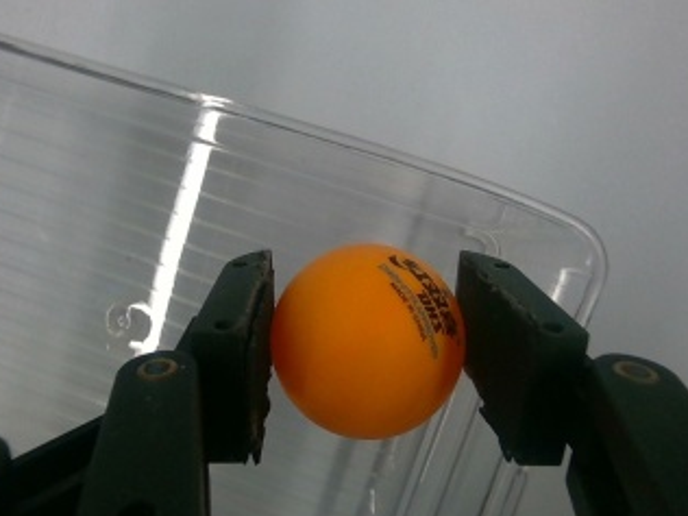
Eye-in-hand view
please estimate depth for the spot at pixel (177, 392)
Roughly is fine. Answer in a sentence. The depth of the spot at pixel (177, 392) is 6 cm.
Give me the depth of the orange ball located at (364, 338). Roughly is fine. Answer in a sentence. The photo places the orange ball located at (364, 338) at a depth of 7 cm.
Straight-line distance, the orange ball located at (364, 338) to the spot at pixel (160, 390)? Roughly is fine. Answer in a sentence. The real-world distance between the orange ball located at (364, 338) and the spot at pixel (160, 390) is approximately 3 cm.
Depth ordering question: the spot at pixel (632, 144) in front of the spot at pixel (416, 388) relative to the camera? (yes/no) No
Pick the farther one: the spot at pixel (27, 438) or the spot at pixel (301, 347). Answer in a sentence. Of the spot at pixel (27, 438) and the spot at pixel (301, 347), the more distant from the viewpoint is the spot at pixel (27, 438).
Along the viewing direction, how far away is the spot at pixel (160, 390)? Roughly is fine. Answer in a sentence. Seen from the camera, the spot at pixel (160, 390) lies at a depth of 6 cm.
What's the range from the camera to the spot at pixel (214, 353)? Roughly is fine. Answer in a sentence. Seen from the camera, the spot at pixel (214, 353) lies at a depth of 7 cm.
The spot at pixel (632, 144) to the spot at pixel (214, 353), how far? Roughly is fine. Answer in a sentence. The distance of the spot at pixel (632, 144) from the spot at pixel (214, 353) is about 17 cm.
